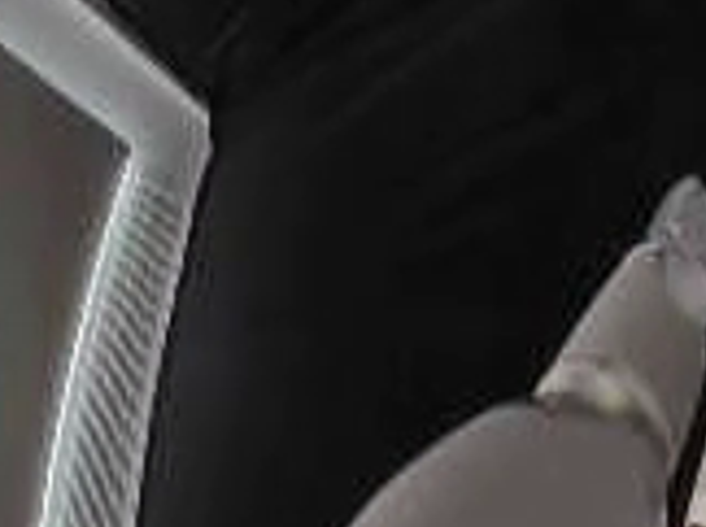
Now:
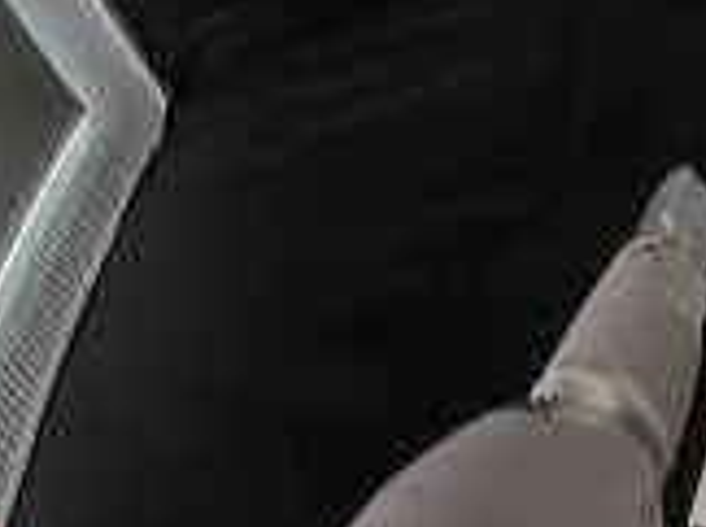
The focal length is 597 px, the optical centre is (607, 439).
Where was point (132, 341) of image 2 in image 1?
[216, 349]
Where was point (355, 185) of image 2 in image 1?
[410, 136]
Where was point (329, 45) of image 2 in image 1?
[355, 15]
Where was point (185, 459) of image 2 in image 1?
[288, 442]
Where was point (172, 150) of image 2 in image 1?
[222, 159]
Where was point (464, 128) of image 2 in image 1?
[508, 51]
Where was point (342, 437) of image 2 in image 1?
[442, 377]
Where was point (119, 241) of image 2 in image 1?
[185, 262]
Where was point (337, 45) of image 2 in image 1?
[364, 12]
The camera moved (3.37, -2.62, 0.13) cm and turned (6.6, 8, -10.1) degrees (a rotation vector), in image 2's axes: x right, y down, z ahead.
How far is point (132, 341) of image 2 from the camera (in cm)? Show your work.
Match in image 1: (216, 349)
Lens distortion: too large to triangulate
Estimated depth ≈ 99.2 cm
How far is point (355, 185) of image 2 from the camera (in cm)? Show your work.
Match in image 1: (410, 136)
Lens distortion: too large to triangulate
Estimated depth ≈ 100.5 cm
